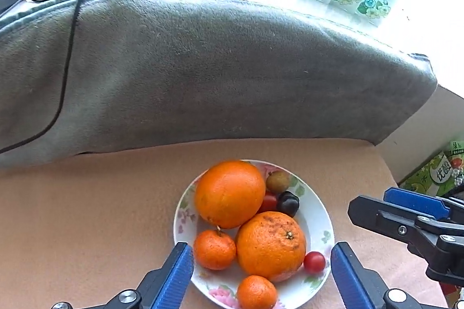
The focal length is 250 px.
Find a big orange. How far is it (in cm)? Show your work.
Pixel: (270, 243)
Edge pixels: (237, 234), (304, 256)
Span in the image = sqrt((304 - 237)^2 + (256 - 234)^2) = 71 px
Actual span ≈ 7.1 cm
Distance from the camera = focal length * actual span / span in the image = 250 * 7.1 / 71 = 25.0 cm
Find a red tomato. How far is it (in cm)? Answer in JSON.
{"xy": [313, 262], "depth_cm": 25.3}
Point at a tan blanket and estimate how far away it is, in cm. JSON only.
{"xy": [78, 229], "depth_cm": 21.9}
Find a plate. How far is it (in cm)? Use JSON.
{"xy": [218, 286], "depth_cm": 23.2}
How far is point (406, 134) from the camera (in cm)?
56.5
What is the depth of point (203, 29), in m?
0.20
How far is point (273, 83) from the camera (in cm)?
29.7
